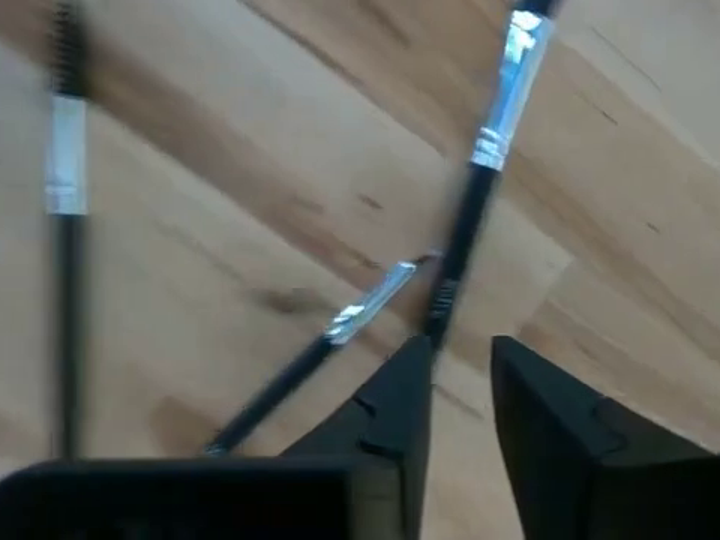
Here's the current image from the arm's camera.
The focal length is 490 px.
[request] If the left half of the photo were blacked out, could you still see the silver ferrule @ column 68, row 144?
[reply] no
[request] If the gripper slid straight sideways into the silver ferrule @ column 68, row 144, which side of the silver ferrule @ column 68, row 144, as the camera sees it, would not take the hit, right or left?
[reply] left
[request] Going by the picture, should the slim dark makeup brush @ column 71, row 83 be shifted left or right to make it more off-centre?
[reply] left
